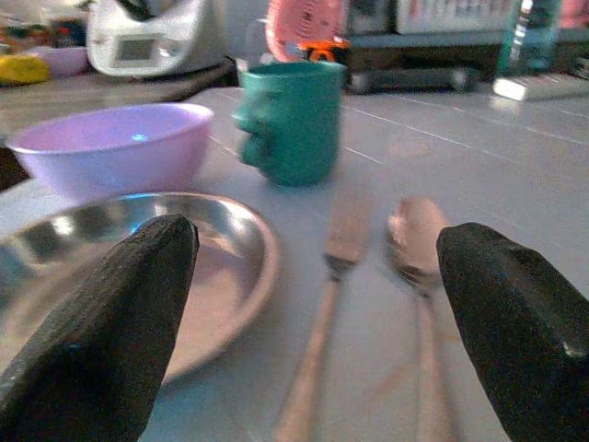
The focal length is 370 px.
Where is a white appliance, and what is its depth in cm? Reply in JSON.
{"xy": [138, 37], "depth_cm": 82.5}
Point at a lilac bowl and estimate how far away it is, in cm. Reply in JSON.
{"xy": [145, 147], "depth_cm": 23.4}
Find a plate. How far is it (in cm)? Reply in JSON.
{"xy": [48, 257], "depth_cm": 20.9}
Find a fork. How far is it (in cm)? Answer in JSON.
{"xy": [351, 209], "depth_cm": 27.0}
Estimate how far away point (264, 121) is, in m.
0.27
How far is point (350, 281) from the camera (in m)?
0.20
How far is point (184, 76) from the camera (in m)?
0.85
